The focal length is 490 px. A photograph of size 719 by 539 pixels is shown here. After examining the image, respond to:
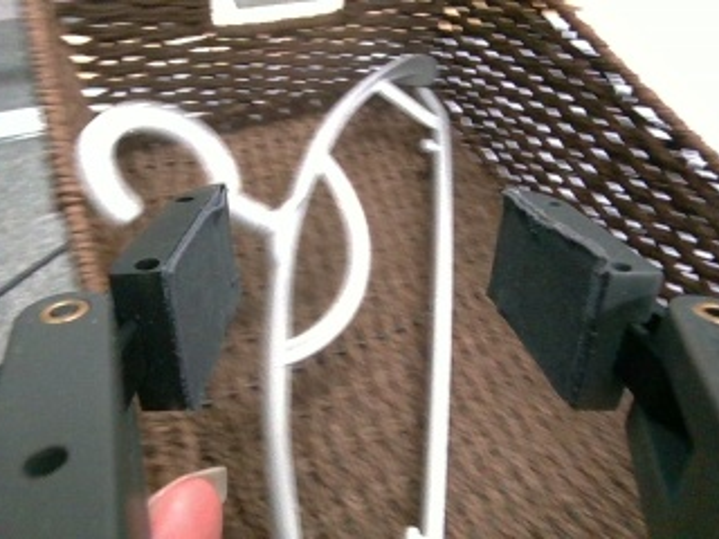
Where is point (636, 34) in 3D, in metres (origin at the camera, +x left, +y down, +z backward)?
(-0.291, -0.247, -0.522)

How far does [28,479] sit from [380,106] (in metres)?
0.35

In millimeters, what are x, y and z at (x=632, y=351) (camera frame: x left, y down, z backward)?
(-45, 14, -82)

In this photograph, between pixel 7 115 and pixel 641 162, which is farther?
pixel 7 115

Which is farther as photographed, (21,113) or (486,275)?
(21,113)

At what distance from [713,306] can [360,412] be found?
185 millimetres

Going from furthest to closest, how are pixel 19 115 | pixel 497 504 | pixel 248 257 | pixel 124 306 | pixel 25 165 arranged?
pixel 19 115, pixel 25 165, pixel 248 257, pixel 497 504, pixel 124 306

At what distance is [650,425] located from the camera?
0.08 meters

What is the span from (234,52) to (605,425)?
30.2 centimetres

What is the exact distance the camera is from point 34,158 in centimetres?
103.0

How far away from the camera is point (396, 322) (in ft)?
0.90

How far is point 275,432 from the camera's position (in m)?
0.22

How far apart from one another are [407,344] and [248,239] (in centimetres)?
11.0

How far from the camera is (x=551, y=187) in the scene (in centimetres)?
31.0

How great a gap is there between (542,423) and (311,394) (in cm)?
12.3

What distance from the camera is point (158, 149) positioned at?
301mm

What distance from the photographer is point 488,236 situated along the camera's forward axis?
323 millimetres

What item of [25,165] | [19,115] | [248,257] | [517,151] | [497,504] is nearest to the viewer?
[497,504]

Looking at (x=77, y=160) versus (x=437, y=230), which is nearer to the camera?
(x=77, y=160)

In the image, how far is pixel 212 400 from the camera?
22.9 cm

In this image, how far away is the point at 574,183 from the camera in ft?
0.96

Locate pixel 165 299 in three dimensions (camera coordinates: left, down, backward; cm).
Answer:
(3.1, 0.5, -7.7)

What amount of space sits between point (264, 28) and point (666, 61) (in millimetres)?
427
